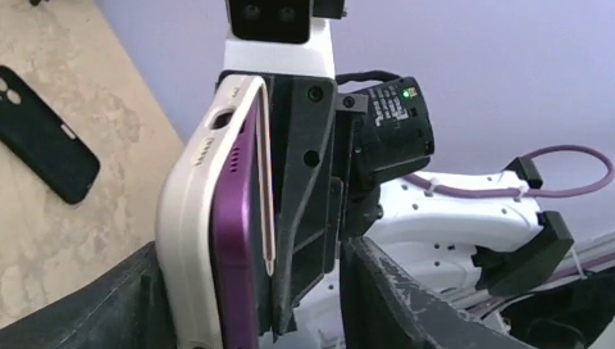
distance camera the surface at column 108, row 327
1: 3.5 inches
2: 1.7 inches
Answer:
1
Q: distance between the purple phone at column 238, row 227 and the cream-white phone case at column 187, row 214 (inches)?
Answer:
0.4 inches
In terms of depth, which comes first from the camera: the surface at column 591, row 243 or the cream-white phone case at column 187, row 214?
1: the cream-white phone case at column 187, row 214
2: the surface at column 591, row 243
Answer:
1
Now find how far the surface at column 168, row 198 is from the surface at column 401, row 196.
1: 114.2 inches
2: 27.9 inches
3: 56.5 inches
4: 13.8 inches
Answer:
4
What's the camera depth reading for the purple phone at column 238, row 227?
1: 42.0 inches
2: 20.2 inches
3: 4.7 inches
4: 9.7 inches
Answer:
3
